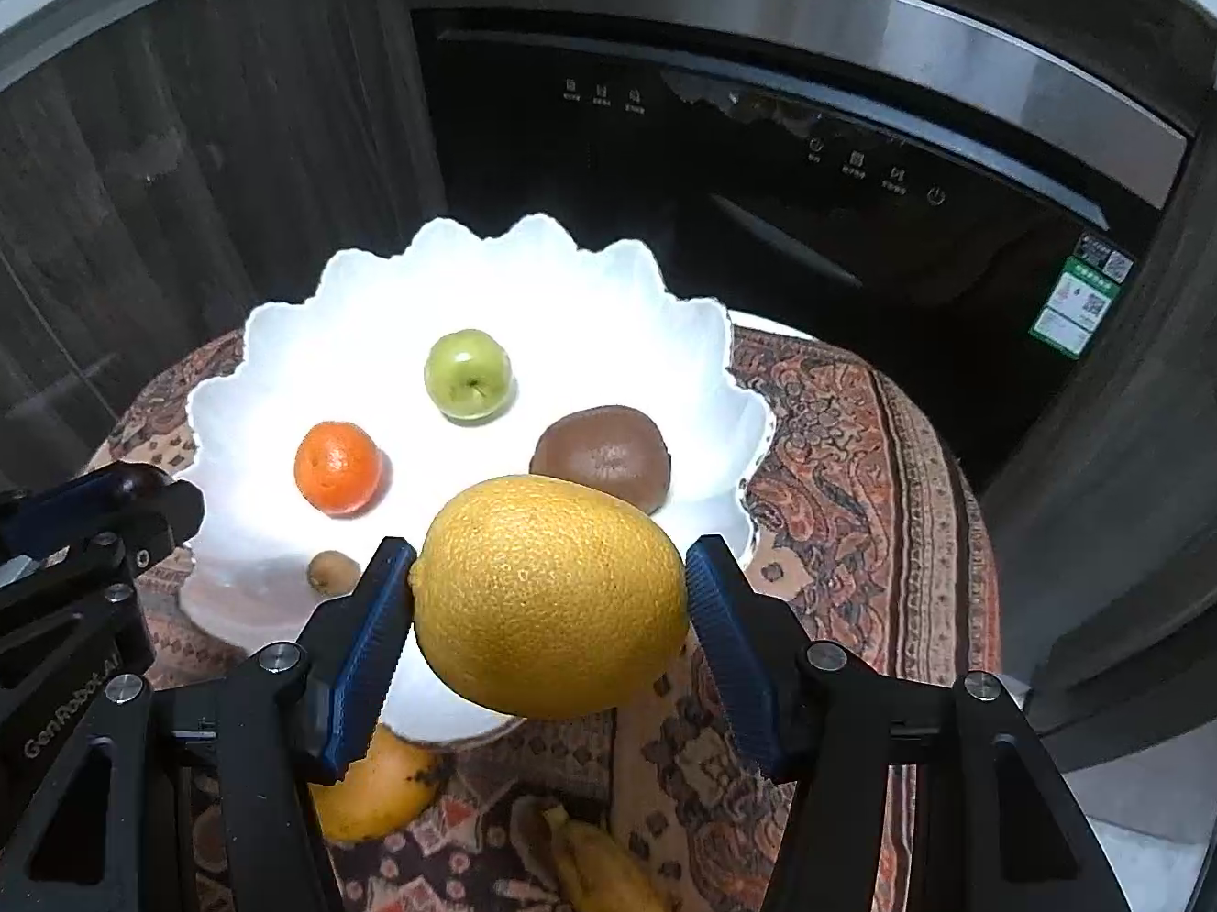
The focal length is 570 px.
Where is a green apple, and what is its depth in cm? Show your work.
Pixel: (469, 371)
Endpoints: (457, 331), (478, 420)
Size in pixels = √((478 − 457)² + (420 − 331)²) = 91 px
True size ≈ 4.8 cm
Distance = focal length × true size / size in pixels = 570 × 4.8 / 91 = 30.1 cm
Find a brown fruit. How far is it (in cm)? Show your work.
Pixel: (612, 450)
Endpoints: (547, 428), (670, 471)
Size in pixels = √((670 − 547)² + (471 − 428)²) = 130 px
True size ≈ 5.8 cm
Distance = focal length × true size / size in pixels = 570 × 5.8 / 130 = 25.4 cm
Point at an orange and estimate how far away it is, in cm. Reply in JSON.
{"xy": [337, 462], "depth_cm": 26.2}
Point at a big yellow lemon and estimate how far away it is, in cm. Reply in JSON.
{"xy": [550, 595], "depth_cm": 9.6}
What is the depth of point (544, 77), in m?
0.40
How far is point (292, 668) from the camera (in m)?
0.07
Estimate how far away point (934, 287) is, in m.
0.31
